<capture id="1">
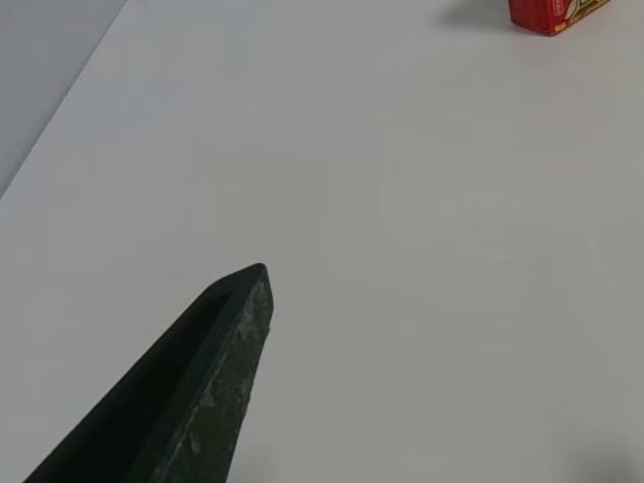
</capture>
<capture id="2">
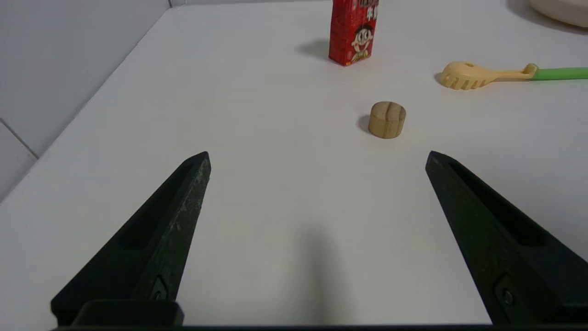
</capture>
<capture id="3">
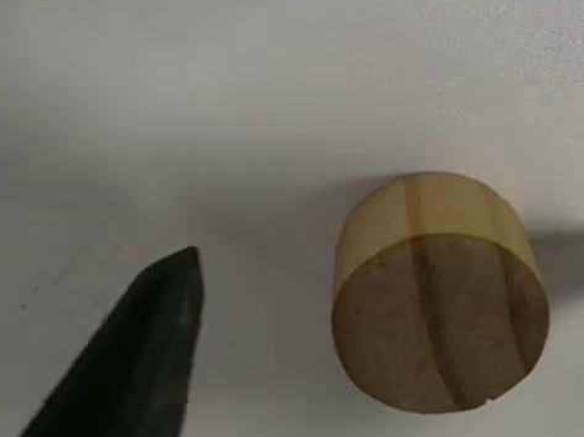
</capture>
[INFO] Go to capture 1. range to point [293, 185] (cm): 33.3
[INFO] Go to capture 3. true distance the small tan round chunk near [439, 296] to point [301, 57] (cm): 4.0
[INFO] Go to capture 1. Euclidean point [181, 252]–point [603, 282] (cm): 18.1
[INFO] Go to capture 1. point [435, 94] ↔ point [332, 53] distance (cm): 9.1
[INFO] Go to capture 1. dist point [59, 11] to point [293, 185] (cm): 26.5
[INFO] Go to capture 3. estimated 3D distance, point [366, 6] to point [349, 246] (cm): 3.5
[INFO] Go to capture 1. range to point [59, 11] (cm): 51.2
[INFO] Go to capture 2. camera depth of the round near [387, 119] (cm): 26.3
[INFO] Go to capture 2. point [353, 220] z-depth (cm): 21.7
